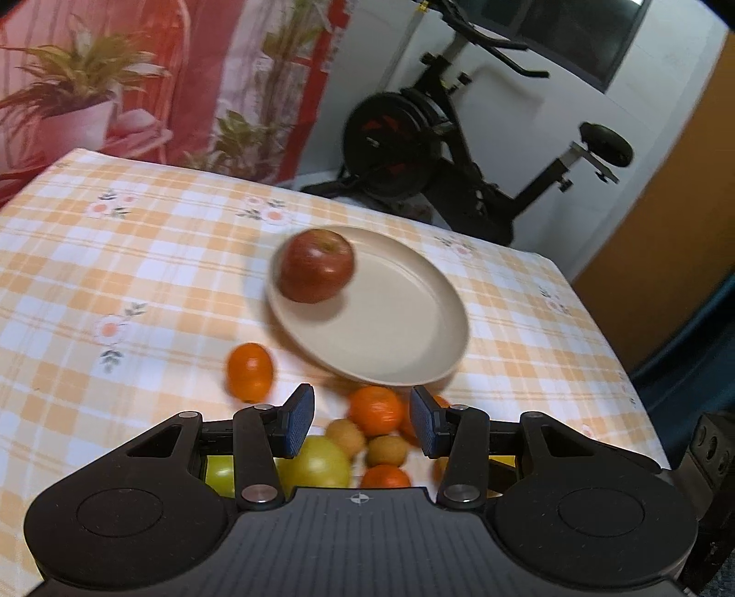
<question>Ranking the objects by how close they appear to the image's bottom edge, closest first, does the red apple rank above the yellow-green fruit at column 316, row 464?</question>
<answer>no</answer>
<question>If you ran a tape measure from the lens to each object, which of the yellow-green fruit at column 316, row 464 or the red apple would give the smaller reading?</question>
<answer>the yellow-green fruit</answer>
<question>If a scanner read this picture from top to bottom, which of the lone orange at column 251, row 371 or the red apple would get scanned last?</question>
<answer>the lone orange</answer>
